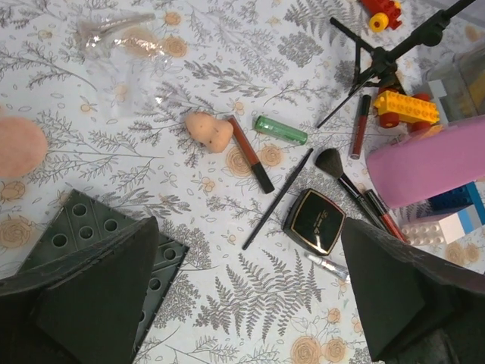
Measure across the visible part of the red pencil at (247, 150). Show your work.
Physical size: about 10.2 cm
Endpoints: (229, 118), (270, 192)
Size in the image = sqrt((270 - 229)^2 + (192 - 118)^2) = 85 px
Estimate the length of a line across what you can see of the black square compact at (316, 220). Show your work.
Physical size: about 6.8 cm
Endpoints: (300, 245), (330, 200)
Size in the image = sqrt((330 - 300)^2 + (245 - 200)^2) = 54 px
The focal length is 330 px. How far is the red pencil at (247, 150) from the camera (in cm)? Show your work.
Depth = focal length * physical size / size in the image = 330 * 10.2 / 85 = 39.6 cm
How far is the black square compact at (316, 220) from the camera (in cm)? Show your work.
Depth = focal length * physical size / size in the image = 330 * 6.8 / 54 = 41.6 cm
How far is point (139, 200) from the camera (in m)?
0.342
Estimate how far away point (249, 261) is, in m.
0.374
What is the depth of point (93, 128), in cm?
34.0
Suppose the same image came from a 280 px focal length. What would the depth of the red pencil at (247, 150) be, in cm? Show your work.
Depth = focal length * physical size / size in the image = 280 * 10.2 / 85 = 33.6 cm
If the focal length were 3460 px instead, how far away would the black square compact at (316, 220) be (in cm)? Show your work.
Depth = focal length * physical size / size in the image = 3460 * 6.8 / 54 = 435.7 cm
